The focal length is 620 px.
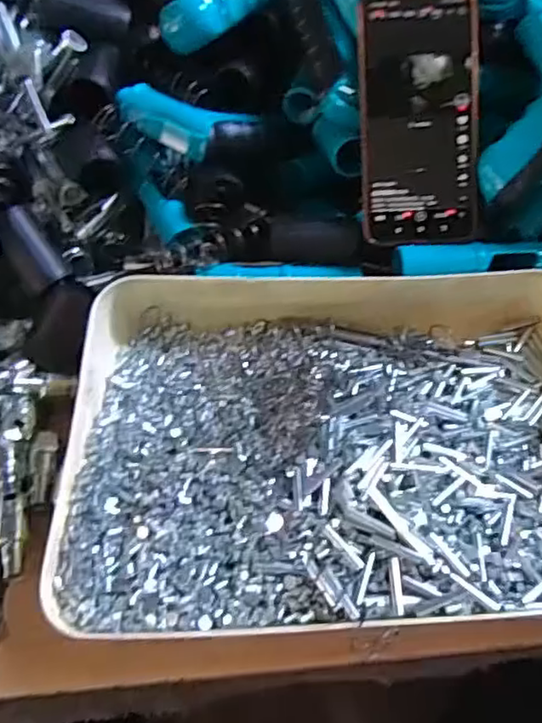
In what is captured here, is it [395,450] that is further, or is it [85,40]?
[85,40]

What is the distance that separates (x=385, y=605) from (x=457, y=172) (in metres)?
0.278

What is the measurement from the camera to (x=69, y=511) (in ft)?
1.196

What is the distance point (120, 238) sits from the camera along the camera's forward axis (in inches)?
19.67

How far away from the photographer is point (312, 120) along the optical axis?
461mm

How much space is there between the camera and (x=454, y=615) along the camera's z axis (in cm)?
31.4

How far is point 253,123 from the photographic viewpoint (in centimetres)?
45.2

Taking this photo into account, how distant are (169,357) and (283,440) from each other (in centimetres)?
11.0

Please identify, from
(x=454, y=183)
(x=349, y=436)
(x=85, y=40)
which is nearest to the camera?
(x=349, y=436)

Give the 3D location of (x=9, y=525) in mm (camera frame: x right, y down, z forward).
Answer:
(-165, 104, 408)

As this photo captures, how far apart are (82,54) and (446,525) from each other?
41.5 cm

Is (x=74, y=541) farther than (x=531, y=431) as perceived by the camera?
No

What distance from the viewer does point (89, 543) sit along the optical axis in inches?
14.04

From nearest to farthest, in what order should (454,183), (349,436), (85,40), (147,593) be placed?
(147,593), (349,436), (454,183), (85,40)

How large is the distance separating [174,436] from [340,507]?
117 mm

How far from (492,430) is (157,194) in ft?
0.926

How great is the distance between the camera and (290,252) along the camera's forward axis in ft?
1.431

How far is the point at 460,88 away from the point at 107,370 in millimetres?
304

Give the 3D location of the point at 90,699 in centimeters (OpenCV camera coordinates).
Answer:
(-10.0, 18.8, 36.2)

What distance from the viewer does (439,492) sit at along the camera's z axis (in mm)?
358

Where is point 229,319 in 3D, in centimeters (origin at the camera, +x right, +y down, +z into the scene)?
(-2.9, -3.0, 44.2)

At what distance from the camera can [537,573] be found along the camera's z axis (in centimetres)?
33.0

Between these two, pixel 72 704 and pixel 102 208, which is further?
pixel 102 208
